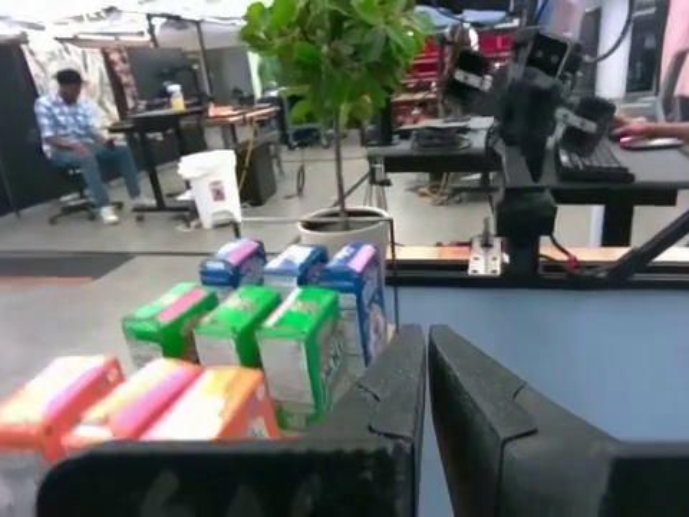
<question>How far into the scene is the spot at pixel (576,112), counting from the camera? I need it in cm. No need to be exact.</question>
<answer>47 cm.</answer>
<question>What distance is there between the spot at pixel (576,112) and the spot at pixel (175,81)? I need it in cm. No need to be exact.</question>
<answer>415 cm.</answer>
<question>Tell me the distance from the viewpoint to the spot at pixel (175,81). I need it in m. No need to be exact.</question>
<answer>4.04 m.</answer>
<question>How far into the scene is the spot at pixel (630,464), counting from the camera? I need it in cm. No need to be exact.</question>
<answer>3 cm.</answer>
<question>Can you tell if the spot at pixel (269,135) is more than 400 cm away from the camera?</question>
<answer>Yes.</answer>
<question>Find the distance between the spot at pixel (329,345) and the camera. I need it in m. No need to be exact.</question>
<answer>0.38 m.</answer>
